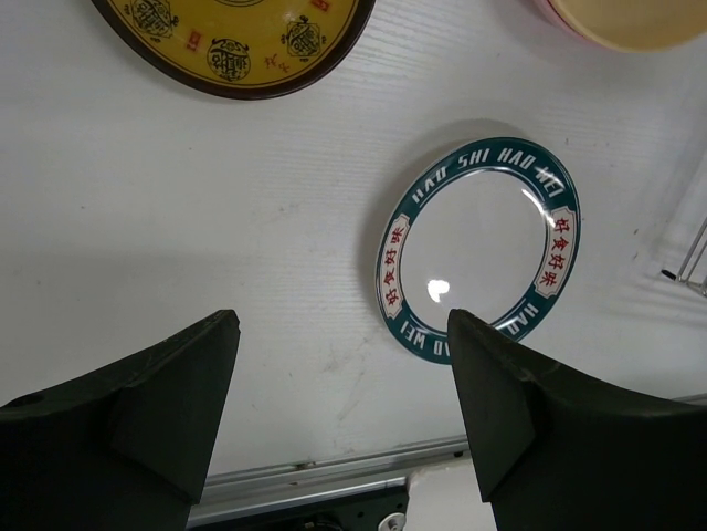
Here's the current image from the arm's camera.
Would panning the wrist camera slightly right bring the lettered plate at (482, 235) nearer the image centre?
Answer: yes
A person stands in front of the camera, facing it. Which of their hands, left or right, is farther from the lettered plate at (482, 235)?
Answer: right
